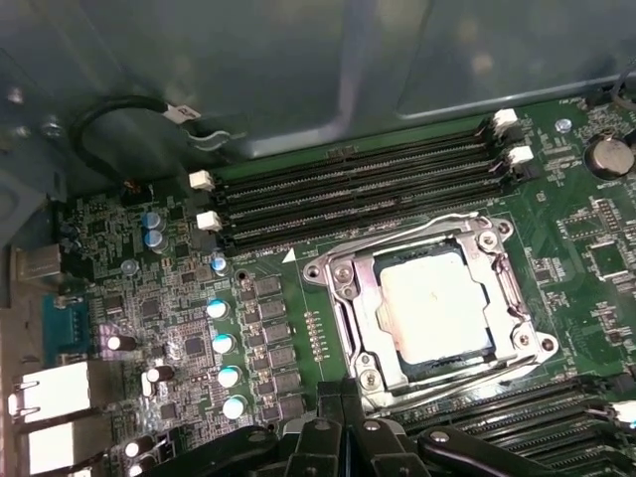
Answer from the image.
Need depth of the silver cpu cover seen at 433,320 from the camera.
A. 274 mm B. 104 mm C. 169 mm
C
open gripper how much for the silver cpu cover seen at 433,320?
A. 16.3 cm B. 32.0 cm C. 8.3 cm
C
